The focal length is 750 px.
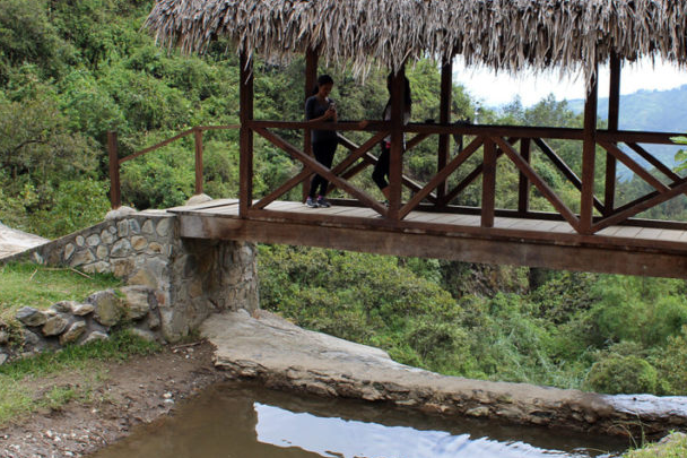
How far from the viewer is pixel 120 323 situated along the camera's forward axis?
23.9 feet

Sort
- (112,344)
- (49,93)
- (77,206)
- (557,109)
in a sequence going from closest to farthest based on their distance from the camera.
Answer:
(112,344) < (77,206) < (49,93) < (557,109)

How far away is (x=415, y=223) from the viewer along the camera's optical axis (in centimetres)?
637

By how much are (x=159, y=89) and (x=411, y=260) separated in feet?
18.3

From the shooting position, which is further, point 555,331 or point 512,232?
point 555,331

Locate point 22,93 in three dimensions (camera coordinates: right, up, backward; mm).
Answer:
(-5237, 2248, -12770)

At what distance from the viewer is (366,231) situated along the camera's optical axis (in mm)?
6557

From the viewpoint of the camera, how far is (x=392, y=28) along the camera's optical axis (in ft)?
18.9

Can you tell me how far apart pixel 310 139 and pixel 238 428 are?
2.87m

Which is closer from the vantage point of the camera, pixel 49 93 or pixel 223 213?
pixel 223 213

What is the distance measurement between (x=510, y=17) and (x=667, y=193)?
176cm

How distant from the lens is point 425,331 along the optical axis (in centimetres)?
972

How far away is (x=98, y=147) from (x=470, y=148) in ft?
26.8

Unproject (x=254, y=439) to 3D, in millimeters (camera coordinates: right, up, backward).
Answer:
(-667, -1609, -6038)

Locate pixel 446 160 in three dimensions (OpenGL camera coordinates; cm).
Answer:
(110, 73, -786)

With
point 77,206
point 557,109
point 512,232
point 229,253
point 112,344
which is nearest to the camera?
point 512,232

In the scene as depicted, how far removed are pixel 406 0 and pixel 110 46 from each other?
36.6ft

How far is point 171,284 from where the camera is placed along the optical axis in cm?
752

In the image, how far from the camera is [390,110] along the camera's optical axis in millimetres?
6628

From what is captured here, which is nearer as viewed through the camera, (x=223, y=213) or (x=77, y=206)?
(x=223, y=213)

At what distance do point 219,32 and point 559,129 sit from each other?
2.98m

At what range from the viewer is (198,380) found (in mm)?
7053

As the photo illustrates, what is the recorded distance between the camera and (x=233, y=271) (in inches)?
335
